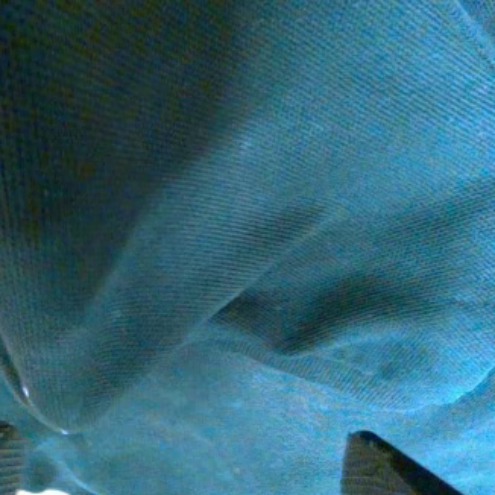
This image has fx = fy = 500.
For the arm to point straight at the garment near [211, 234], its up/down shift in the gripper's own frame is 26 mm up.
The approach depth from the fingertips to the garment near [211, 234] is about 46 mm.
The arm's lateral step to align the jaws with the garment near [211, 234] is 7 mm to the right.
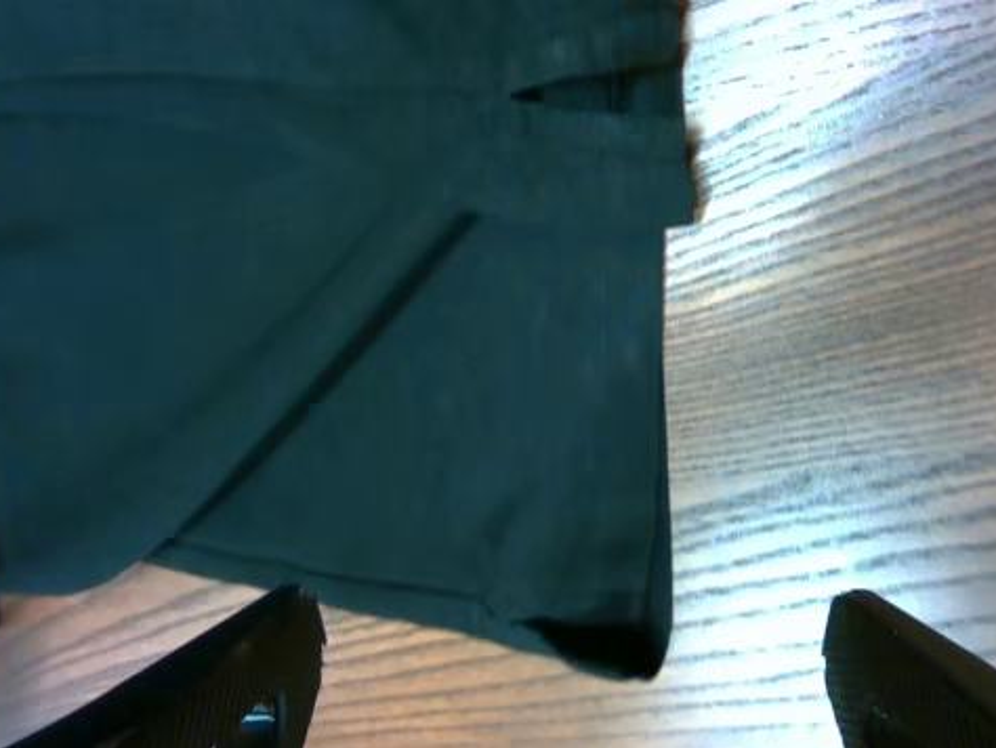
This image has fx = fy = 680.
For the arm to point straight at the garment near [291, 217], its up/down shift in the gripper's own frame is 29 mm up.
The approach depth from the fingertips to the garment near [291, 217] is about 137 mm.
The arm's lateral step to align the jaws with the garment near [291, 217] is 87 mm to the left.
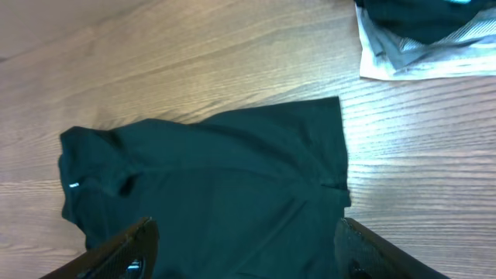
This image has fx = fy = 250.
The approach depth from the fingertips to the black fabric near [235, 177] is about 284 mm.
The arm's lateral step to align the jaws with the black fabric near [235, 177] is 20 mm to the left.
